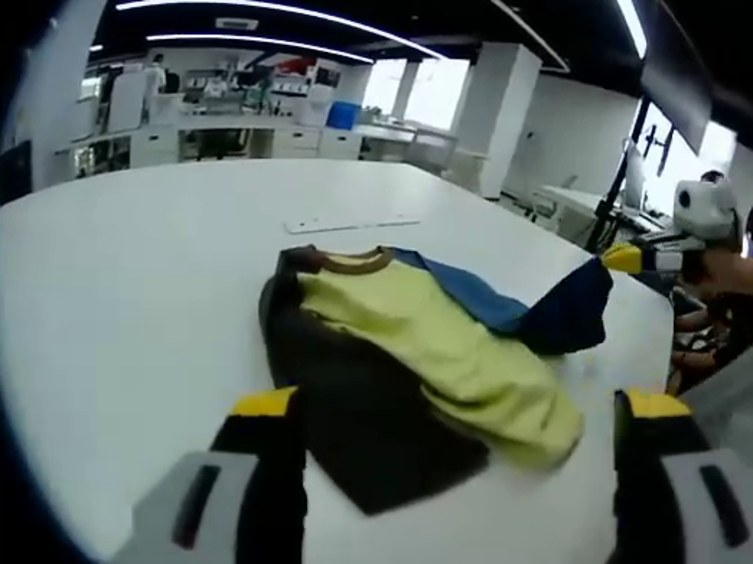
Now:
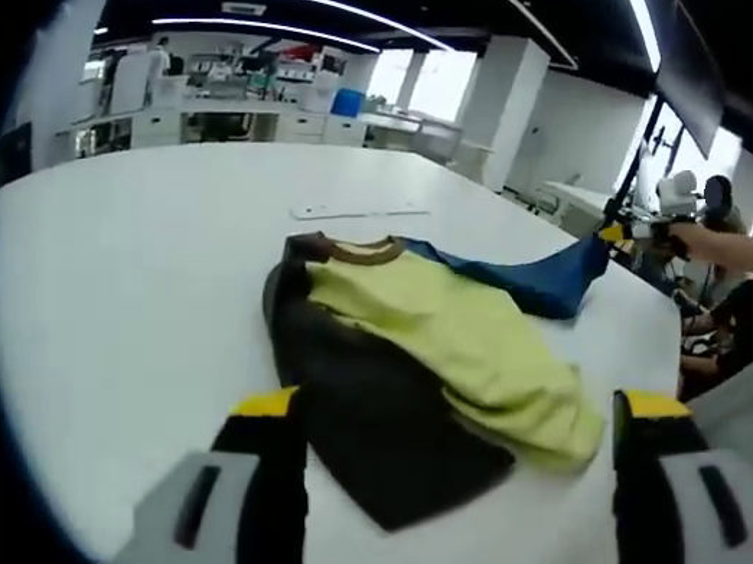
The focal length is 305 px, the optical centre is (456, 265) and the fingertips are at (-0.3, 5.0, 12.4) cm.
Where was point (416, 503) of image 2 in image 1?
[396, 491]
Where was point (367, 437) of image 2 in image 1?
[351, 430]
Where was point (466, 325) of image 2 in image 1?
[446, 327]
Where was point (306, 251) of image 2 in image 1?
[299, 263]
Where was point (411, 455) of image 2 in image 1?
[391, 446]
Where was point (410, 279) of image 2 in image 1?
[396, 286]
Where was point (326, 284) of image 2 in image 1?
[318, 294]
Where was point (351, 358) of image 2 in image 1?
[339, 360]
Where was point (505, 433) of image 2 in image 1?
[479, 426]
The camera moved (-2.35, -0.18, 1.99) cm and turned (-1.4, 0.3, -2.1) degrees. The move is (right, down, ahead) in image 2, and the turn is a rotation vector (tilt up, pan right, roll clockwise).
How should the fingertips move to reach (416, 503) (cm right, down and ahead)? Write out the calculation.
Match in image 1: (396, 491)
Lens distortion: too large to triangulate
Depth: about 14.9 cm
Right of the camera: about -2.5 cm
Down from the camera: about 15.2 cm
Offset = (right, down, depth) - fingertips = (-2.5, 15.2, 14.9) - (-0.3, 5.0, 12.4) = (-2.2, 10.2, 2.5) cm
Between the fingers? no
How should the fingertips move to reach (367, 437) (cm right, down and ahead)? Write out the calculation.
Match in image 1: (351, 430)
Lens distortion: too large to triangulate
Depth: about 17.1 cm
Right of the camera: about -5.9 cm
Down from the camera: about 11.3 cm
Offset = (right, down, depth) - fingertips = (-5.9, 11.3, 17.1) - (-0.3, 5.0, 12.4) = (-5.6, 6.3, 4.7) cm
Between the fingers? no
